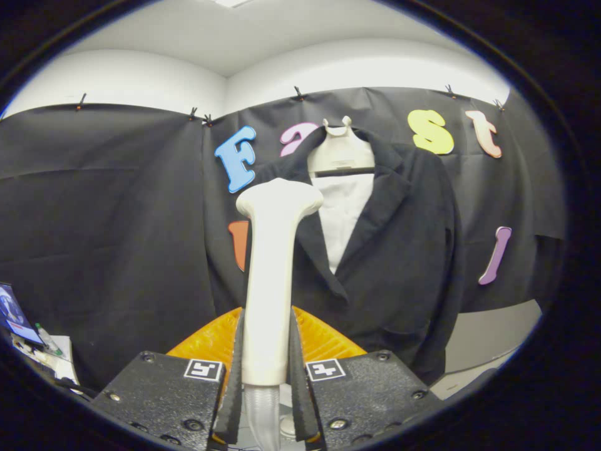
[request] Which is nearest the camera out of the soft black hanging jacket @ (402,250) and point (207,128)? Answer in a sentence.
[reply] Of the two, the soft black hanging jacket @ (402,250) and point (207,128), the one nearest the camera is the soft black hanging jacket @ (402,250).
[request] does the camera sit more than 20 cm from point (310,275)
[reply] yes
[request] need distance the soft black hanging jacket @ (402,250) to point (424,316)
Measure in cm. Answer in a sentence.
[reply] The vector from the soft black hanging jacket @ (402,250) to point (424,316) has a length of 14.6 cm.
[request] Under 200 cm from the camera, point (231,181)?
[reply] yes
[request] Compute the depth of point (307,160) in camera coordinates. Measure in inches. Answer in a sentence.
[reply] Point (307,160) is at a depth of 15.3 in.
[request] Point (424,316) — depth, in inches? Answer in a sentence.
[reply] Point (424,316) has a depth from the camera of 10.6 in.
